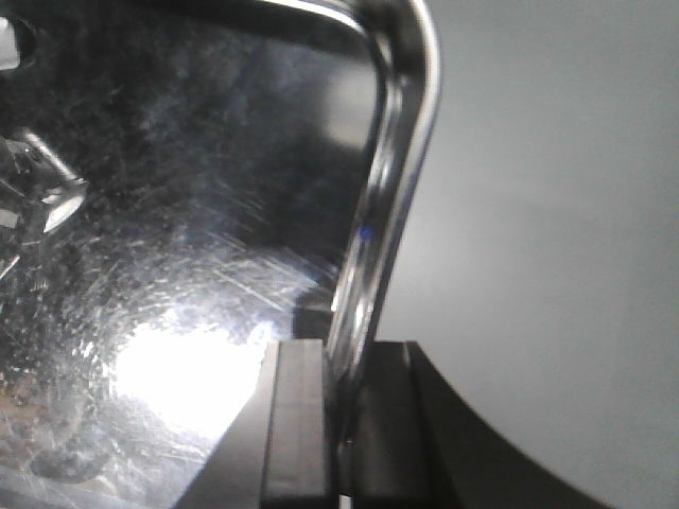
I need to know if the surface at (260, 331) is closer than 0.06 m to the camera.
No

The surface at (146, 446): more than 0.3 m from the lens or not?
No

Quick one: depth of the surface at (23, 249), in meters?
Around 0.152 m

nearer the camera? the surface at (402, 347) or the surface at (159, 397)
The surface at (402, 347)

